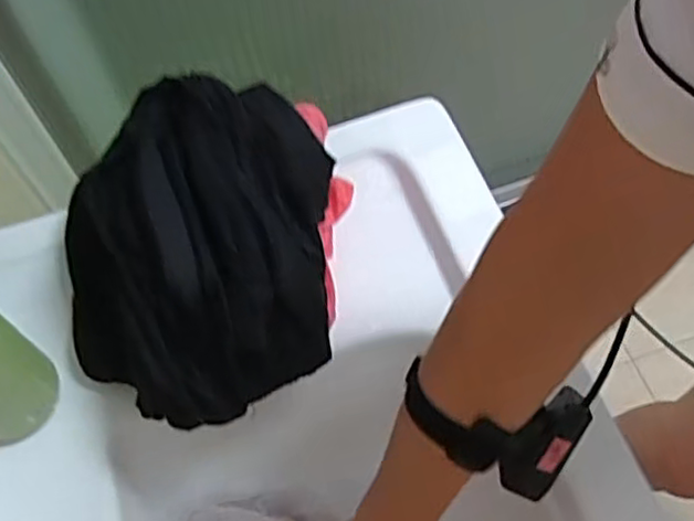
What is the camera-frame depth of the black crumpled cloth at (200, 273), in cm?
51.1
